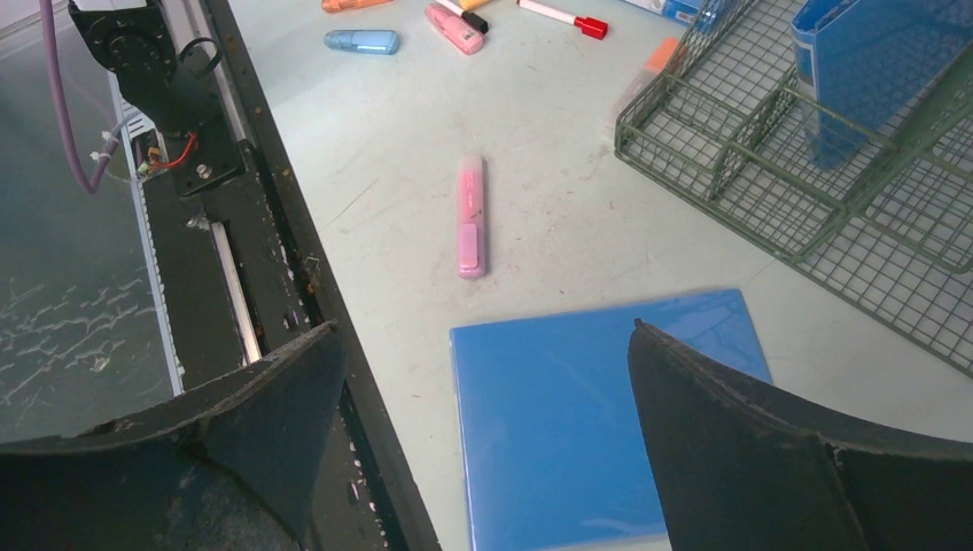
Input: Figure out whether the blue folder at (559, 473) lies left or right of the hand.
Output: Right.
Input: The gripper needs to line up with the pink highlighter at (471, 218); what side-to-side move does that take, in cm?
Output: Left by 1.5 cm.
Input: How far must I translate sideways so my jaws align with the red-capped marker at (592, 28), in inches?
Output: Right by 4.1 in.
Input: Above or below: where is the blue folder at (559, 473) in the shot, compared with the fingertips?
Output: Below.
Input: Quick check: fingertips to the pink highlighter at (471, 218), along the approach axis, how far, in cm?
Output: About 22.6 cm.
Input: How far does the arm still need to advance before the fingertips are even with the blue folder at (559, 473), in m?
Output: About 0.028 m.
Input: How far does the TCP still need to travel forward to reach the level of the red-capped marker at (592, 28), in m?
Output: About 0.420 m.
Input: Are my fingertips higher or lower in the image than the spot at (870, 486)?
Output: Higher.
